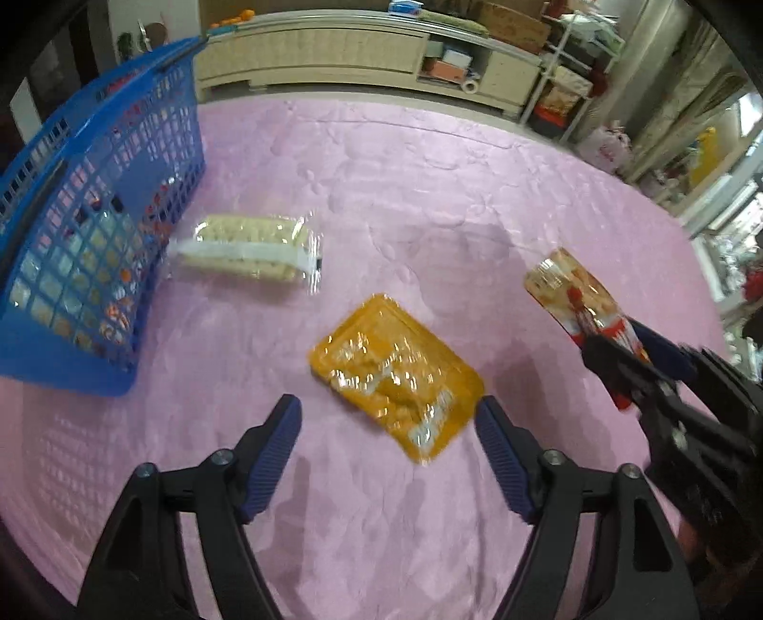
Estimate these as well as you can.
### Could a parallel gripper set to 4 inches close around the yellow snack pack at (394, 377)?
yes

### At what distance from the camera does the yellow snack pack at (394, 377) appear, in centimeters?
15.7 centimeters or so.

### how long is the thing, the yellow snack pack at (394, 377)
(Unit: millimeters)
94 millimeters or so.

